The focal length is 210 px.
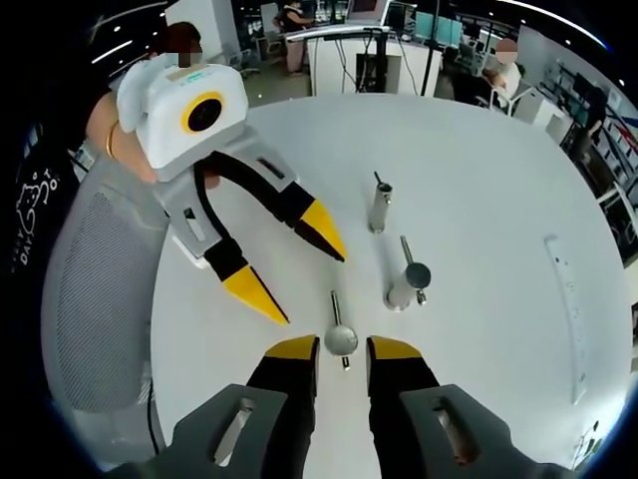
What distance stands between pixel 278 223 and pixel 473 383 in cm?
27.2

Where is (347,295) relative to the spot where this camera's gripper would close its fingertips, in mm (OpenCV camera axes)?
(11, -14, 66)

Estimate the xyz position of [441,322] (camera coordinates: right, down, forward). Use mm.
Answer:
(104, 74, 173)

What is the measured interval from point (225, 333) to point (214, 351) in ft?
0.077

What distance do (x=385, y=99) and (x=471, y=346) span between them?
0.488m

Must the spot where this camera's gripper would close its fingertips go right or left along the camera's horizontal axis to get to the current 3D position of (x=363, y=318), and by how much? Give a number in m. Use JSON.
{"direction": "right", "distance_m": 0.024}

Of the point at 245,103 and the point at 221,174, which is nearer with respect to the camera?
the point at 245,103

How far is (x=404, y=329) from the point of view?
0.568 ft

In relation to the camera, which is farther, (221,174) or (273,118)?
(273,118)

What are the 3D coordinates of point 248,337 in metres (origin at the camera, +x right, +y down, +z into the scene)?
(-0.078, 0.088, 0.175)

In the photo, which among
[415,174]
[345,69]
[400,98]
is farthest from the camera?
[345,69]

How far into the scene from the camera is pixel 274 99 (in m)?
2.097

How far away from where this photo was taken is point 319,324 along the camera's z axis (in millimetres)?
180

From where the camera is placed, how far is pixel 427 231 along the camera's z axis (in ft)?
0.725

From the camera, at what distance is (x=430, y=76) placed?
1.317 metres

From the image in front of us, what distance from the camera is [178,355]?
0.161m

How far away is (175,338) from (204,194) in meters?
0.171

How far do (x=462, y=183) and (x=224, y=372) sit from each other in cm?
37.4

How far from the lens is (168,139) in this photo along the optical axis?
7.8cm

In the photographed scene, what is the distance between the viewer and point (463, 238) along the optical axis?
21.5 cm

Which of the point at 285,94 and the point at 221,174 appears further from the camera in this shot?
the point at 285,94

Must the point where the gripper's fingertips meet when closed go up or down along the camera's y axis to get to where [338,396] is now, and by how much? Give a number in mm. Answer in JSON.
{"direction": "down", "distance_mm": 68}

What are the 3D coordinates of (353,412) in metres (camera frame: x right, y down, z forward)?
(0.019, 0.144, 0.139)

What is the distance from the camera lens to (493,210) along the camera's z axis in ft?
0.763

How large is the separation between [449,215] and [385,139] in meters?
0.164

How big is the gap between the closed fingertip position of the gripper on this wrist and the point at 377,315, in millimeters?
67

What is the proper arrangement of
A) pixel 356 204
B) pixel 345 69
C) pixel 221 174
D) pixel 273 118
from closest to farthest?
pixel 221 174, pixel 356 204, pixel 273 118, pixel 345 69
